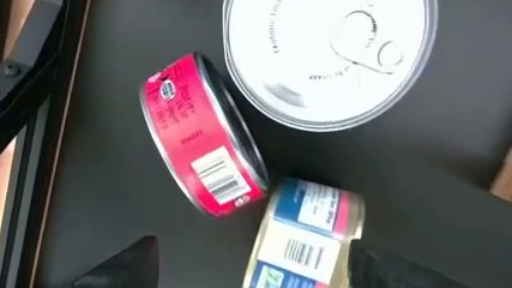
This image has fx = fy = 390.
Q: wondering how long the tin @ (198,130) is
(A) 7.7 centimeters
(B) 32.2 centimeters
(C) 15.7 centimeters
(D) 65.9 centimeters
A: (A)
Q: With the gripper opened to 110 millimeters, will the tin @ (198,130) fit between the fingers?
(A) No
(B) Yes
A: (B)
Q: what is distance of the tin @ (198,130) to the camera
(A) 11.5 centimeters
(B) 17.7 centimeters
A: (B)
